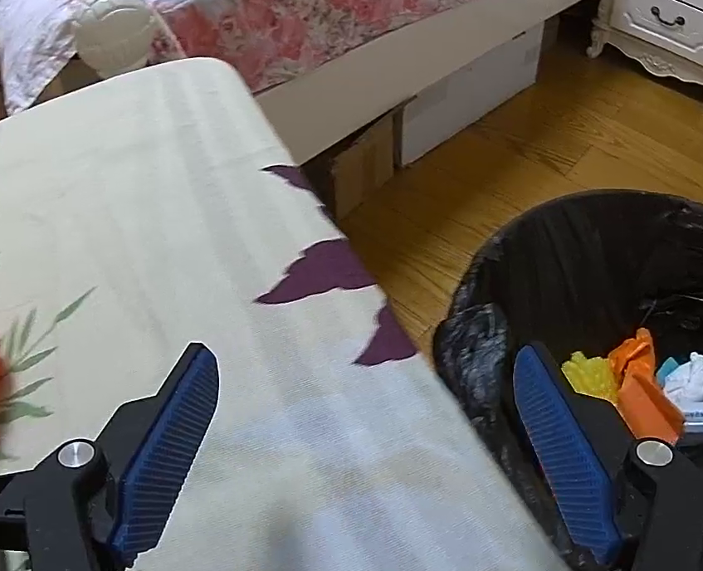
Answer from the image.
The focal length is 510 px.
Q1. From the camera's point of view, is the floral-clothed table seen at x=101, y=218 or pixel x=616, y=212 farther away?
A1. Pixel x=616, y=212

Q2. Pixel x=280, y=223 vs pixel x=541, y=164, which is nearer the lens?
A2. Pixel x=280, y=223

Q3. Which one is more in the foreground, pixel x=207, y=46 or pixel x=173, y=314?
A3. Pixel x=173, y=314

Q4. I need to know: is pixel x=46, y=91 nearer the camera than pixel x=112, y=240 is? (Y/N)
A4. N

